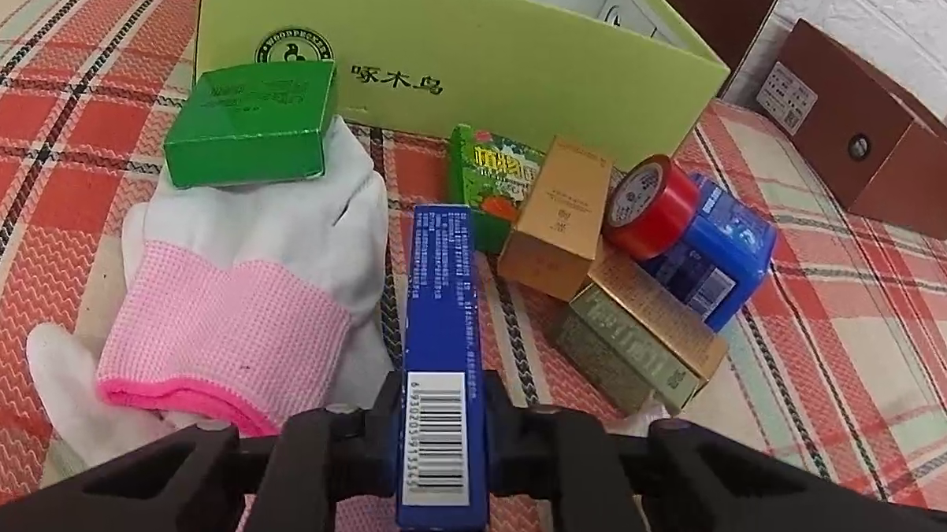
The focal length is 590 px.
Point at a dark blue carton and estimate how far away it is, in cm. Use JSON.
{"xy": [441, 499], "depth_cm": 10.1}
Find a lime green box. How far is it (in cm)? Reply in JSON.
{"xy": [450, 16], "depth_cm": 25.0}
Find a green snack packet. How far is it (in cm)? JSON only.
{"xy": [493, 172], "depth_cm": 26.7}
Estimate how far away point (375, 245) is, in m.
0.211
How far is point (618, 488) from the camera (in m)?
0.074
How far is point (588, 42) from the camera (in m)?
0.269
